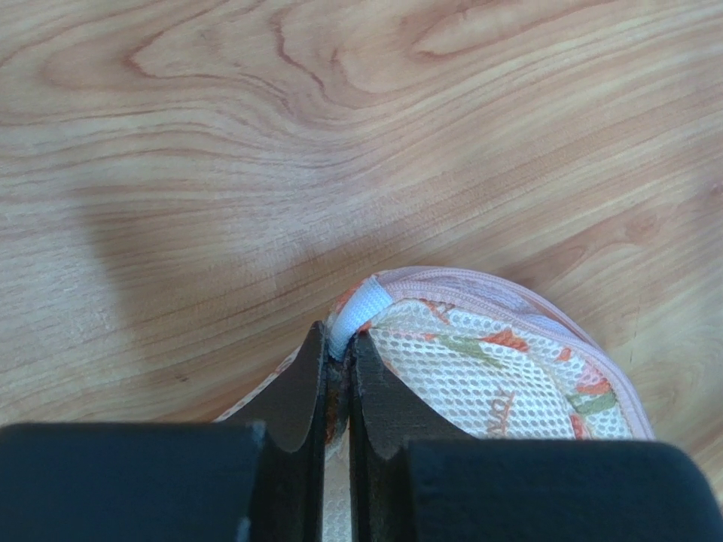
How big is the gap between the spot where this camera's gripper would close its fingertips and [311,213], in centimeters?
3.9

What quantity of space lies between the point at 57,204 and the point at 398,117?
0.334ft

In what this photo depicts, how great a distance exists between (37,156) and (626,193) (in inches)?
8.27

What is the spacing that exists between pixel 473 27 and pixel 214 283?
117 millimetres

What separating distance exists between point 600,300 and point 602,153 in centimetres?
6.2

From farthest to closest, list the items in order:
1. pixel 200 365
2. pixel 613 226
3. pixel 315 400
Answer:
pixel 613 226 > pixel 200 365 > pixel 315 400

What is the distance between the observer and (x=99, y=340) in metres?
0.134

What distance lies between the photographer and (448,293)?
0.514 feet

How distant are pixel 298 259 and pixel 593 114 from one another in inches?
5.02

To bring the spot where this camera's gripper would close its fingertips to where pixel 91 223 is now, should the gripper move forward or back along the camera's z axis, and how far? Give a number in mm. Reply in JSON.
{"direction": "back", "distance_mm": 22}

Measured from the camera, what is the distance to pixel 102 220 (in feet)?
0.421

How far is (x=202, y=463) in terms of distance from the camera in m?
0.031

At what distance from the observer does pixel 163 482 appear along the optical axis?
3.0 centimetres

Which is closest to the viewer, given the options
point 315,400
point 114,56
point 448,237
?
point 315,400

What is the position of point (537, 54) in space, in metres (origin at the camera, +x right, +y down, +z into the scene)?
(0.062, -0.076, 0.174)

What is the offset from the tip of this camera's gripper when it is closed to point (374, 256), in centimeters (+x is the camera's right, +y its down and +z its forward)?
(1.1, -2.5, 1.5)

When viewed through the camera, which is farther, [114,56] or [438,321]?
[438,321]

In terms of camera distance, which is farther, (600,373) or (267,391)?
(600,373)

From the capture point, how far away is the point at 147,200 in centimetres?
13.2

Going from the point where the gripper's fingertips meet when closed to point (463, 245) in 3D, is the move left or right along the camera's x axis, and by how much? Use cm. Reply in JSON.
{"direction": "right", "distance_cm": 4.3}

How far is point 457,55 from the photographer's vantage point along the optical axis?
6.35 inches

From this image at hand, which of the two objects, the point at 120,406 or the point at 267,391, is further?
the point at 120,406

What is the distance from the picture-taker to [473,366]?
0.162 meters

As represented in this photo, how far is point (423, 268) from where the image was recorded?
0.519 feet

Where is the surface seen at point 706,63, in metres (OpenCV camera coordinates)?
(0.144, -0.087, 0.209)

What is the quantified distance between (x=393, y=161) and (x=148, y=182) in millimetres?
75

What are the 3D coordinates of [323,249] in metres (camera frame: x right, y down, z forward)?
(-0.012, -0.007, 0.156)
